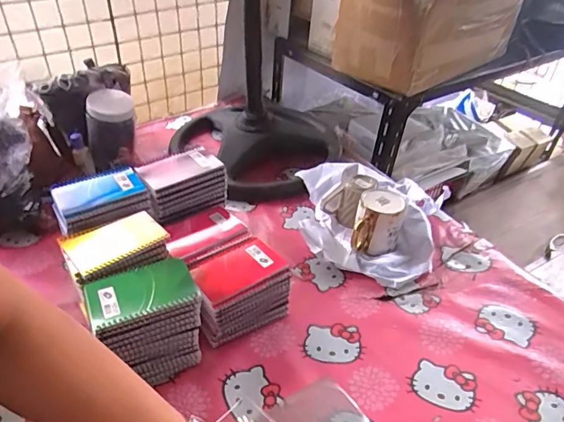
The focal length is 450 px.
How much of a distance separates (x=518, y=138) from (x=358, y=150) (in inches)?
24.13

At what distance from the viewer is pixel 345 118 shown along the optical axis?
130.6cm

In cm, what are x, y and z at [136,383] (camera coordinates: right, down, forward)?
(-13.4, 15.9, 39.7)

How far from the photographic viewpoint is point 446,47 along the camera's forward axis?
3.246 ft

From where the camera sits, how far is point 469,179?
130.3 cm

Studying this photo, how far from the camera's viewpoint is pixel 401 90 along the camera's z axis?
1.00 meters

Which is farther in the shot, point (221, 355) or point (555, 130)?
point (555, 130)

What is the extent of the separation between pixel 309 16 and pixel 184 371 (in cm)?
93.1

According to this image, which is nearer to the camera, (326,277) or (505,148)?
(326,277)

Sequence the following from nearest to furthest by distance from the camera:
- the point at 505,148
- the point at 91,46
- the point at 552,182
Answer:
the point at 91,46 → the point at 505,148 → the point at 552,182

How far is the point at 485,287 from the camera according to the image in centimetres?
76.5

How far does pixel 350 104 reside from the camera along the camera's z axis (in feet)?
4.57

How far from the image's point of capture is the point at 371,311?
712 mm

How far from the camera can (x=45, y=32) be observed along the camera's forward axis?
3.098ft

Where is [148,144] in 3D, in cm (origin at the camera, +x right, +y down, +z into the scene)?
(-33.5, -16.6, 112.4)

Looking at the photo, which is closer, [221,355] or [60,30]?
[221,355]

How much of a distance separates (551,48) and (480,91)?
0.34 m

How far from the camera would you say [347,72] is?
1.08 meters

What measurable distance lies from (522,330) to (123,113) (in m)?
0.81

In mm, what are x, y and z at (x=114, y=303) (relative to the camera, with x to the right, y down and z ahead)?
(-211, 116, 548)

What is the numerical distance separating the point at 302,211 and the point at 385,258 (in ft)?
0.65

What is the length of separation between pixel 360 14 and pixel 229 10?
1.188ft

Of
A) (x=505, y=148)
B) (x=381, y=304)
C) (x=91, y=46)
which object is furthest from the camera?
(x=505, y=148)
